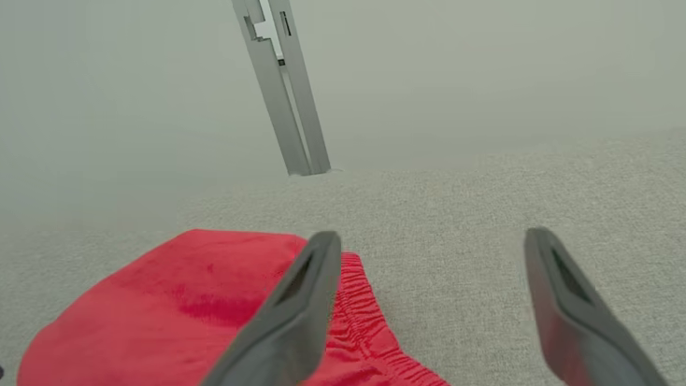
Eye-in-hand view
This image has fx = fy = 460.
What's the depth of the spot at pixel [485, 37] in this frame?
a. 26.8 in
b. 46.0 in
a.
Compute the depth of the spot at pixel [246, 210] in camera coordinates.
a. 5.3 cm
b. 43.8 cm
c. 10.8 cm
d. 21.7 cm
b.
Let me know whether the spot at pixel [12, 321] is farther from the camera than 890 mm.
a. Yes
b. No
b.
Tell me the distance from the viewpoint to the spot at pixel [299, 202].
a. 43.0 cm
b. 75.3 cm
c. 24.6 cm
a.
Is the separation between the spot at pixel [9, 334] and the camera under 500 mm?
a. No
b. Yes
b.
